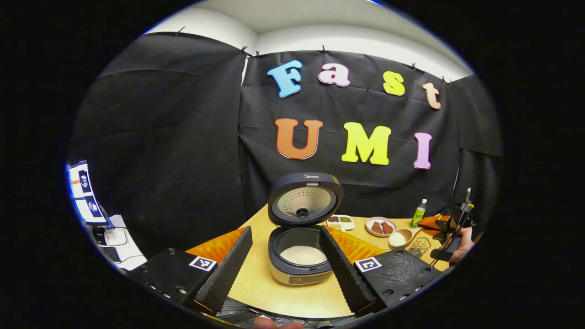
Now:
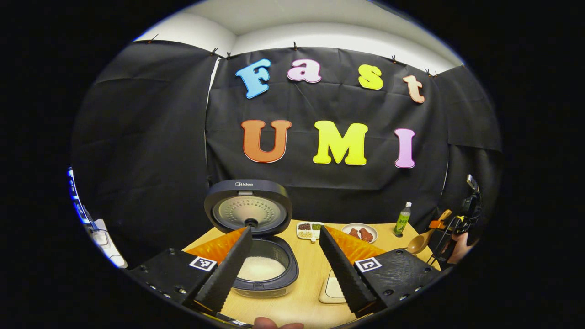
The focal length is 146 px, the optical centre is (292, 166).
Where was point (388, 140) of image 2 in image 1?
[408, 142]
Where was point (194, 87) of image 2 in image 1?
[225, 83]
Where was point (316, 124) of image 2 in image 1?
[345, 125]
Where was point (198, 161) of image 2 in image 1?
[230, 155]
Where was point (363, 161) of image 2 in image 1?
[386, 161]
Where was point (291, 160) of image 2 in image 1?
[322, 158]
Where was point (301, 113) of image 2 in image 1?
[332, 114]
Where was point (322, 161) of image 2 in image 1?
[350, 159]
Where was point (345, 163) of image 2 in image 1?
[370, 162]
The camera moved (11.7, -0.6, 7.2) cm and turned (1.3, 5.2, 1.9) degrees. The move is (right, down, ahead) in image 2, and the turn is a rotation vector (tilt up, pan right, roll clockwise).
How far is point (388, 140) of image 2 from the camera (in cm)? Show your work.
Same point in image 1: (408, 142)
Lens distortion: too large to triangulate
Estimated depth ≈ 74.8 cm
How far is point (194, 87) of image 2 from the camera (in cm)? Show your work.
Same point in image 1: (225, 83)
Lens distortion: too large to triangulate
Estimated depth ≈ 68.4 cm
